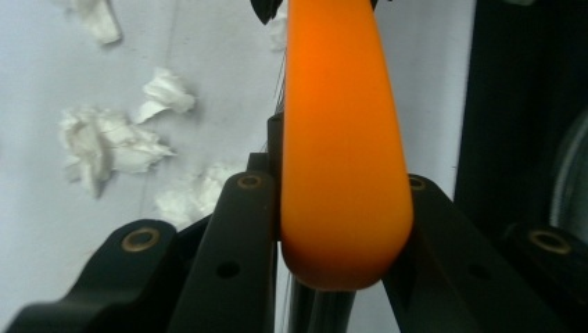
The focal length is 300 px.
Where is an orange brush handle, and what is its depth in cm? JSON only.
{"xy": [346, 190], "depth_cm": 7.1}
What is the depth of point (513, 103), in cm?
21.6
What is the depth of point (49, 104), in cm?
18.4
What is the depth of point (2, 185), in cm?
18.0
